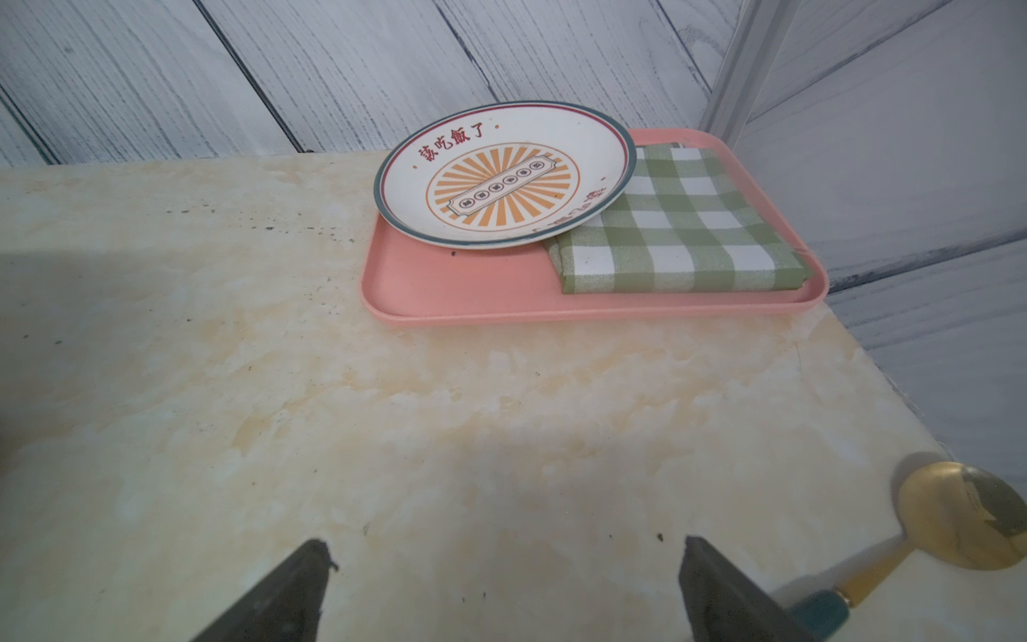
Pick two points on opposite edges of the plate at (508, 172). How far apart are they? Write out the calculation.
True span ≈ 18.9 cm
Edge pixels: (376, 200), (634, 149)
Span in pixels = √((634 − 376)² + (200 − 149)²) = 263 px
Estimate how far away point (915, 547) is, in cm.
15.7
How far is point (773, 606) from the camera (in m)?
0.069
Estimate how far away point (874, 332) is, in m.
0.253
